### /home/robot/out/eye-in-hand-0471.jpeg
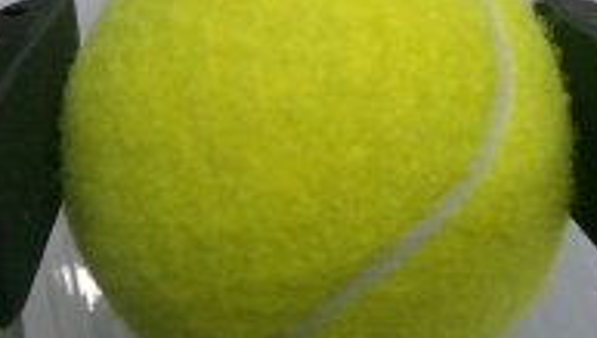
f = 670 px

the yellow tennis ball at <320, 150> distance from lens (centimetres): 7.8
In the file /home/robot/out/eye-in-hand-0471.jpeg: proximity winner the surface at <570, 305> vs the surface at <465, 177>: surface at <465, 177>
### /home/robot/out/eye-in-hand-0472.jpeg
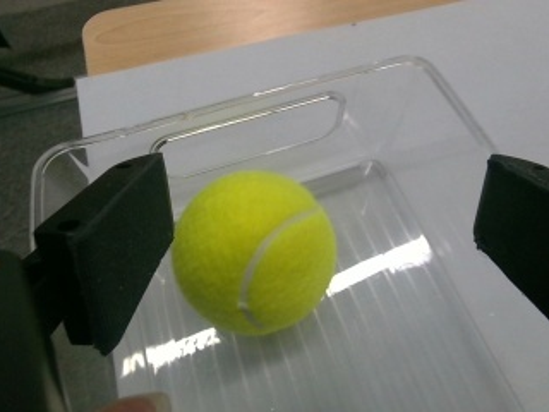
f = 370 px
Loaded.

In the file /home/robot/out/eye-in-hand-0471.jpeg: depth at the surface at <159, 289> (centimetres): 8.5
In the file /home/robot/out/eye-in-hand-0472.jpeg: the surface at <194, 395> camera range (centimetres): 16.9
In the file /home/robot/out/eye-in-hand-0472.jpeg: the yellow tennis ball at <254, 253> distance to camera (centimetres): 14.0
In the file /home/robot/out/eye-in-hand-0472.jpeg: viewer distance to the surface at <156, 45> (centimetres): 30.8
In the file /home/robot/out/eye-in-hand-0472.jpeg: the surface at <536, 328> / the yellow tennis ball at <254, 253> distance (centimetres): 14.8
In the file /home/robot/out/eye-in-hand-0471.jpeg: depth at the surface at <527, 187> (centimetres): 8.5
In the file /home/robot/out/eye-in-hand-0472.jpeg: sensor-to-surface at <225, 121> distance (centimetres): 15.3
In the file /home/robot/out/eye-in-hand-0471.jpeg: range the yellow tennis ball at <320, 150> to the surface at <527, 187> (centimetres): 2.7
